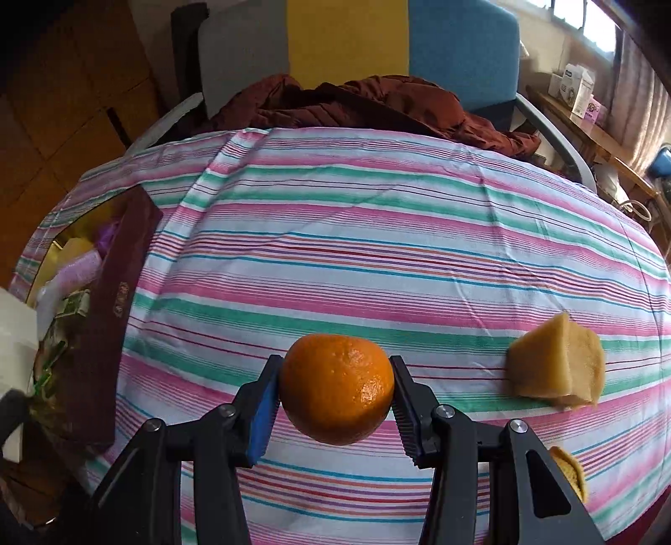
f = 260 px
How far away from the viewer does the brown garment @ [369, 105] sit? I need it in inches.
13.7 in

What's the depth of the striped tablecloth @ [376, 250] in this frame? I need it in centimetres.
20.6 cm

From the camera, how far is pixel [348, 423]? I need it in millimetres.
86 mm

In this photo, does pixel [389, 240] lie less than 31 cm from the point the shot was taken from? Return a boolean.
true

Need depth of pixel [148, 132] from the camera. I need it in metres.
0.529 m

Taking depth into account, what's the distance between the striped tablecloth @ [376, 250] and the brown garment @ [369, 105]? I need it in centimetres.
31.6 cm

